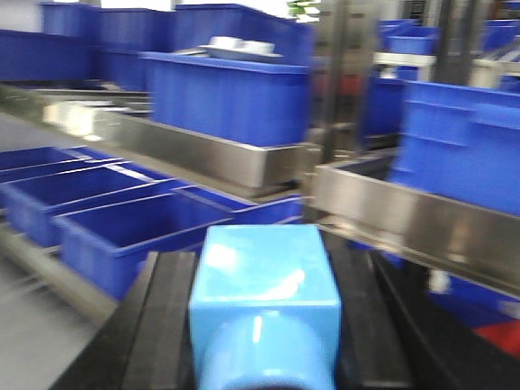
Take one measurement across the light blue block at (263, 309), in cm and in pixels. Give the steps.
Real size: about 3.1 cm
Edge pixels: (190, 309), (340, 309)
Apparent size = 340 - 190 = 150 px
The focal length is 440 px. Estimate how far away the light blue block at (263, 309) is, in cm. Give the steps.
Distance = focal length * real size / apparent size = 440 * 3.1 / 150 = 9.1 cm
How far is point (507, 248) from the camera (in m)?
0.574
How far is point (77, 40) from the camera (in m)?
1.833
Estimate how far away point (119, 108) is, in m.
1.197
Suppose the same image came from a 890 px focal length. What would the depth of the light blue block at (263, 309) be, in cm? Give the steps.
Distance = focal length * real size / apparent size = 890 * 3.1 / 150 = 18.4 cm
